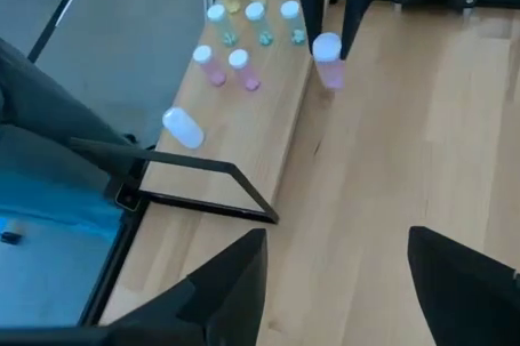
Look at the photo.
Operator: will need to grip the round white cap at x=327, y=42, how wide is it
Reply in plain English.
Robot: The span of the round white cap at x=327, y=42 from edge to edge is 2.6 cm.
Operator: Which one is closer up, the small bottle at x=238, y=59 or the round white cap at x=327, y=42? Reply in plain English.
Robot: Of the two, the small bottle at x=238, y=59 and the round white cap at x=327, y=42, the one nearest the camera is the round white cap.
